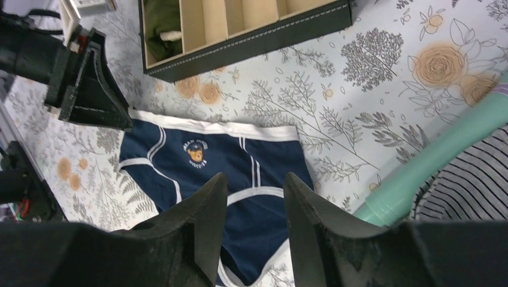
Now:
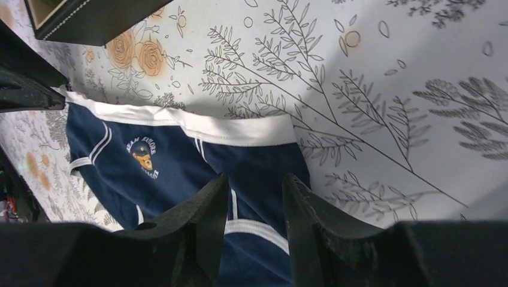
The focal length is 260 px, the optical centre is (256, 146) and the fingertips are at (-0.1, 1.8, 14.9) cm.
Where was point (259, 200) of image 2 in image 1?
[277, 172]
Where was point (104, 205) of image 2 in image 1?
[147, 193]
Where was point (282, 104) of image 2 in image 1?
[292, 122]
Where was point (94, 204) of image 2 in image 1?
[129, 196]
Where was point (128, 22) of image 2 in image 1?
[197, 71]
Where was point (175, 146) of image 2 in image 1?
[221, 144]
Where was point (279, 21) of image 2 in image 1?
[294, 81]
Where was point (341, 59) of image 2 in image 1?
[323, 101]
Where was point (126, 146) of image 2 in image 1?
[183, 145]
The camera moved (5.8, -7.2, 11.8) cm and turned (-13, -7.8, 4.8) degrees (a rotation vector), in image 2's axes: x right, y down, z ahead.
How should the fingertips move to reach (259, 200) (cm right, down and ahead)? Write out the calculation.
Same point in image 1: (277, 172)
Lens distortion: small
Corrected for the turn = (277, 172) rotated by (13, 7.8, -4.8) degrees = (313, 109)
Disparity in y = 109 - 200 = -91 px
Pixels from centre = 109 - 146 = -37 px
Depth = (focal length · move down - pixels from centre · move ahead) / disparity = (260 · (-7.2) - (-37) · 11.8) / (-91) = (-1872 - (-436.6)) / (-91) = -1435.4 / (-91) = 15.8 cm
Right of the camera = (x - centre x) · depth / focal length = (259 - 256) · 15.8 / 260 = 0.2 cm
Down from the camera = (y - centre y) · depth / focal length = (200 - 146) · 15.8 / 260 = 3.3 cm
Offset = (right, down, depth) - fingertips = (0.2, 3.3, 15.8) - (-0.1, 1.8, 14.9) = (0.3, 1.5, 0.9) cm
Between the fingers? maybe
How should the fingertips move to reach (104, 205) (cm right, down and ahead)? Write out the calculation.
Same point in image 1: (147, 193)
Lens distortion: small
Corrected for the turn = (147, 193) rotated by (13, 7.8, -4.8) degrees = (190, 140)
Disparity in x = 190 - 104 = 86 px
Pixels from centre = 190 - 256 = -66 px
Depth = (focal length · move right - pixels from centre · move ahead) / disparity = (260 · 5.8 - (-66) · 11.8) / 86 = (1508 - (-778.8)) / 86 = 2286.8 / 86 = 26.6 cm
Right of the camera ≈ -15.7 cm
Down from the camera ≈ 6.1 cm
Offset = (right, down, depth) - fingertips = (-15.7, 6.1, 26.6) - (-0.1, 1.8, 14.9) = (-15.6, 4.3, 11.7) cm
Between the fingers? no
